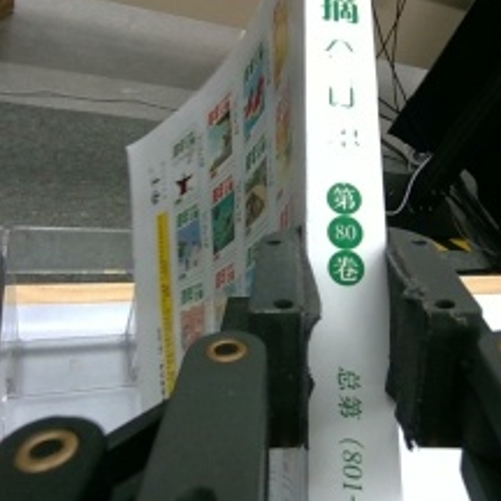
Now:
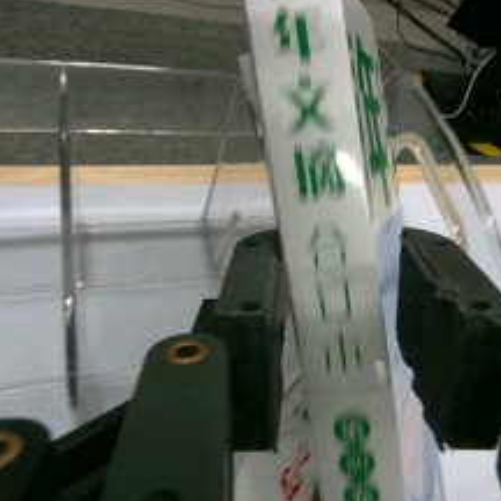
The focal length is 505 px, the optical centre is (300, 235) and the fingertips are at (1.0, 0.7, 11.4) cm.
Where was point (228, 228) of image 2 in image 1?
[143, 343]
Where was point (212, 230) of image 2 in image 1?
[131, 344]
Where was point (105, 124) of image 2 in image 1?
[39, 265]
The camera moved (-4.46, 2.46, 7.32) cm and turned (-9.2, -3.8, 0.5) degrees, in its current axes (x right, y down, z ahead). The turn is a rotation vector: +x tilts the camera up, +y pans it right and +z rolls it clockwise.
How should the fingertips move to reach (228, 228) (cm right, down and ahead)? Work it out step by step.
In image 1: (143, 343)
Lens distortion: small
Corrected for the turn = (143, 343) rotated by (9.2, 3.8, -0.5) degrees = (183, 260)
Shift in x = 183 − 228 = -45 px
Pixels from centre = 183 − 300 = -117 px
Depth = (focal length × move right − pixels from centre × move ahead) / shift = (505 × (-4.46) − (-117) × 7.32) / (-45) = (-2252.3 − (-856.44)) / (-45) = -1395.86 / (-45) = 31.0 cm
Right of the camera = (x − centre x) × depth / focal length = (228 − 300) × 31.0 / 505 = -4.4 cm
Down from the camera = (y − centre y) × depth / focal length = (228 − 235) × 31.0 / 505 = -0.4 cm
Offset = (right, down, depth) − fingertips = (-4.4, -0.4, 31.0) − (1.0, 0.7, 11.4) = (-5.4, -1.1, 19.6) cm
Would closing now pinch that exact spot? no
